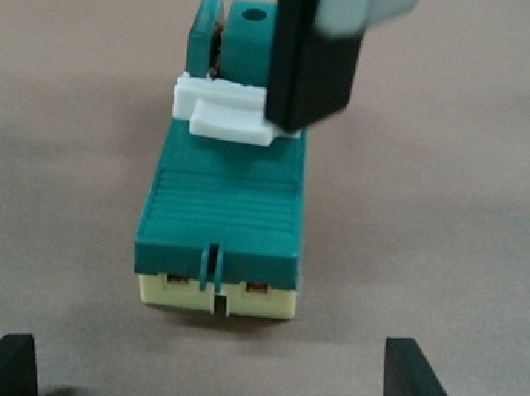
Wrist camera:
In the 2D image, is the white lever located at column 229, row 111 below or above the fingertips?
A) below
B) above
B) above
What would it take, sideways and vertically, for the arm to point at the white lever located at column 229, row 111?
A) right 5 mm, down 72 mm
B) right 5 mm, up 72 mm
B) right 5 mm, up 72 mm
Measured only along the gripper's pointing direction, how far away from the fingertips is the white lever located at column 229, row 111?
8 mm
